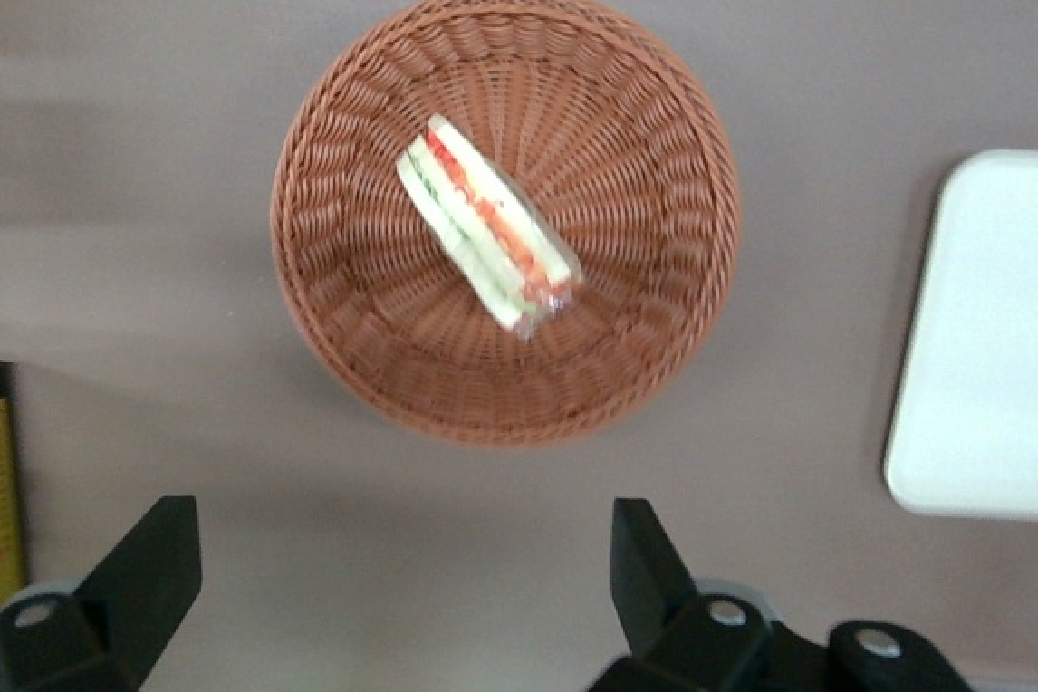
Q: Using the wrist camera's axes, express the position of the cream tray at x=975, y=330 relative to the round reddish-brown wicker basket at x=332, y=201 as left/right, up/down and forward/back distances. (Unit: mm)
A: Right by 455 millimetres, then down by 89 millimetres, then forward by 26 millimetres
Q: Across the image, toward the sandwich, which way does the cream tray at x=975, y=330 need to go? Left or right?
A: Left
Q: Is a gripper opening of 200 millimetres too small to fit around the round reddish-brown wicker basket at x=332, y=201?
A: Yes
Q: In the image, should the sandwich move up or down to reach the cream tray at x=975, y=330?
A: Down
